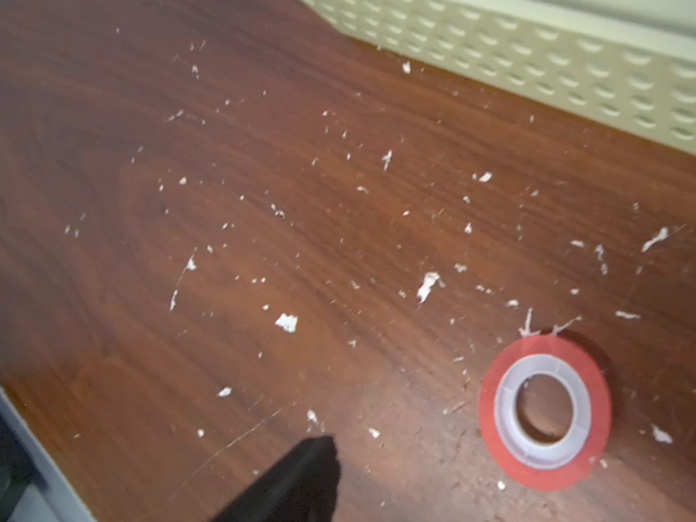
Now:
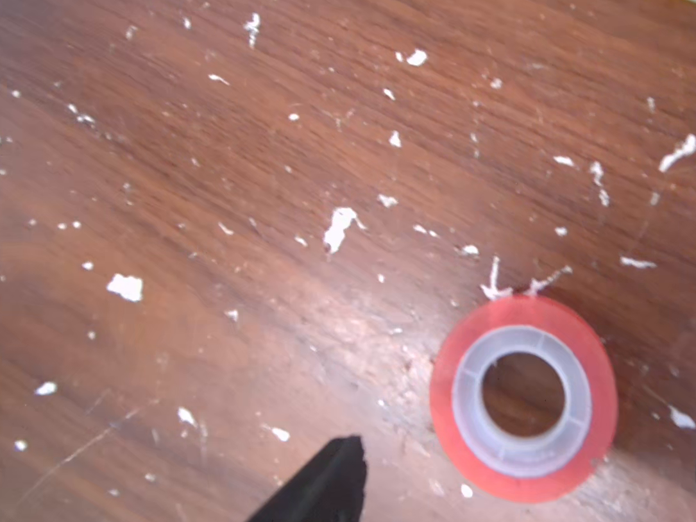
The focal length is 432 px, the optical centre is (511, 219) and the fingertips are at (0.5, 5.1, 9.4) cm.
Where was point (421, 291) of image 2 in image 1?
[478, 331]
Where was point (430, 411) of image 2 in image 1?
[479, 419]
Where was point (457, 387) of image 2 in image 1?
[498, 399]
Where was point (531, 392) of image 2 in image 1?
[552, 409]
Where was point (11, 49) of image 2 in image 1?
[243, 171]
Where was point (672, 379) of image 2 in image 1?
[654, 403]
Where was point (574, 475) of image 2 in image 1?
[578, 470]
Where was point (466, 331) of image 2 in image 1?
[505, 358]
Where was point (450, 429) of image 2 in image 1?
[491, 431]
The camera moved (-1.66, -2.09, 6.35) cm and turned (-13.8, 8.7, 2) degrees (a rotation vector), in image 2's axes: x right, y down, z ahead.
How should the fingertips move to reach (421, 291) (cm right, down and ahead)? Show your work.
In image 1: (478, 331)
Lens distortion: small, but non-square pixels can throw off triangulation
Estimated depth ≈ 13.9 cm
Right of the camera = (x − centre x) × depth ÷ focal length = (421 − 511) × 13.9 ÷ 432 = -2.9 cm
Down from the camera = (y − centre y) × depth ÷ focal length = (291 − 219) × 13.9 ÷ 432 = 2.3 cm
Offset = (right, down, depth) − fingertips = (-2.9, 2.3, 13.9) − (0.5, 5.1, 9.4) = (-3.4, -2.8, 4.5) cm
Would closing now pinch that exact spot? no
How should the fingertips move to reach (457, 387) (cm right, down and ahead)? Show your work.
In image 1: (498, 399)
Lens distortion: small
Corrected for the turn = (498, 399) rotated by (13.8, -8.7, -2) degrees = (439, 289)
Disparity in y = 289 − 387 = -98 px
Pixels from centre = 289 − 219 = 70 px
Depth = (focal length × move down − pixels from centre × move ahead) ÷ disparity = (432 × (-2.09) − 70 × 6.35) ÷ (-98) = (-902.88 − 444.5) ÷ (-98) = -1347.38 ÷ (-98) = 13.7 cm
Right of the camera ≈ -1.7 cm
Down from the camera ≈ 5.0 cm
Offset = (right, down, depth) − fingertips = (-1.7, 5.0, 13.7) − (0.5, 5.1, 9.4) = (-2.2, -0.1, 4.3) cm
Would closing now pinch that exact spot? no
